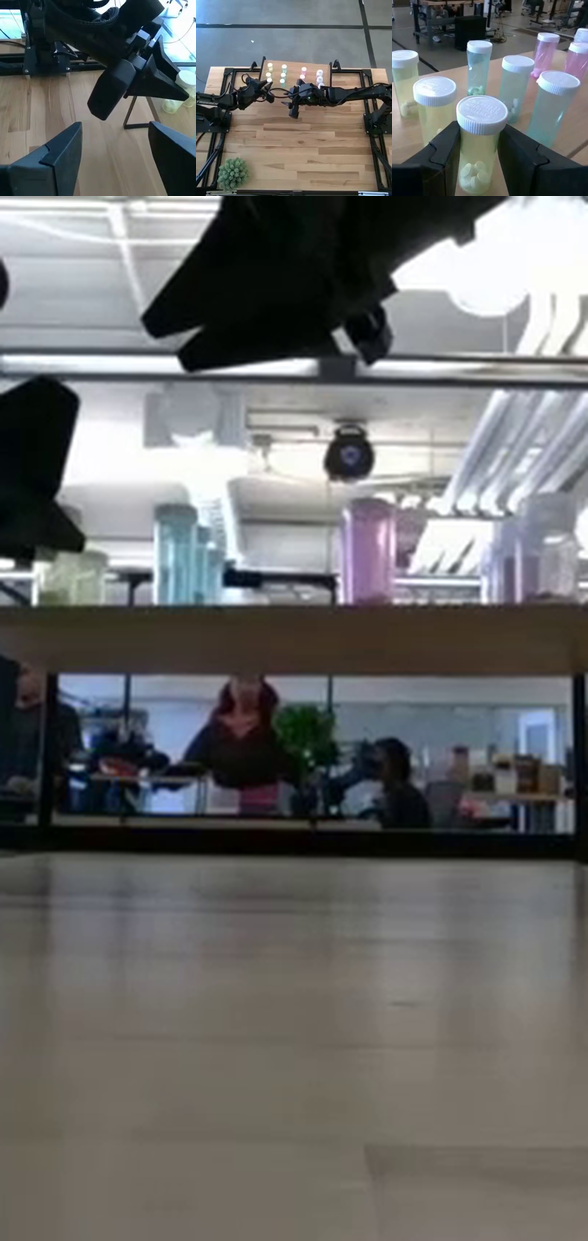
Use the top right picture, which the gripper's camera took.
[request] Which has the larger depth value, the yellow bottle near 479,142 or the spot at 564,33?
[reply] The spot at 564,33
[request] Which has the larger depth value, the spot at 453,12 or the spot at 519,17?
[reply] The spot at 519,17
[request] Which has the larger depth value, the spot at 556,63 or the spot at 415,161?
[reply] The spot at 556,63
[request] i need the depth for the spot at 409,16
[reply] 4.3 meters
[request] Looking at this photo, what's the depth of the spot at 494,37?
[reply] 3.8 meters
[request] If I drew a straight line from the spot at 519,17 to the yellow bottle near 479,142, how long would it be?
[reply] 5.7 meters
